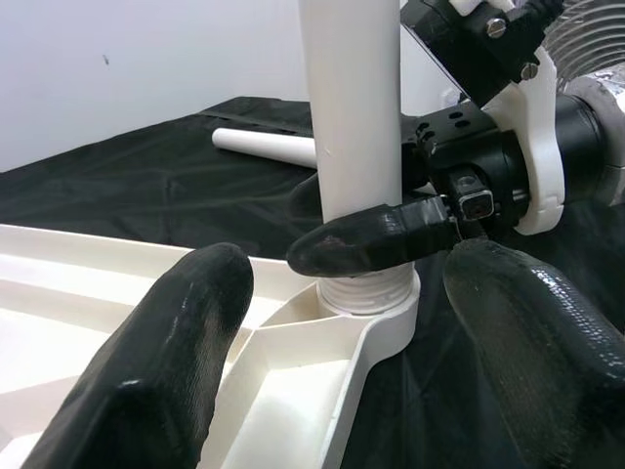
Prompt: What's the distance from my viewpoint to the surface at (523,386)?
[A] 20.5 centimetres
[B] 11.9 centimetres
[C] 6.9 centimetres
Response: [C] 6.9 centimetres

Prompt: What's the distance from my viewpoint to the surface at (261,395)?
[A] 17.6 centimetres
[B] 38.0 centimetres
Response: [A] 17.6 centimetres

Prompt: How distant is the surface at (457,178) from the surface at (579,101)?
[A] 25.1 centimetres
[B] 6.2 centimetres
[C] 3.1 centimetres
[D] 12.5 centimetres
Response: [B] 6.2 centimetres

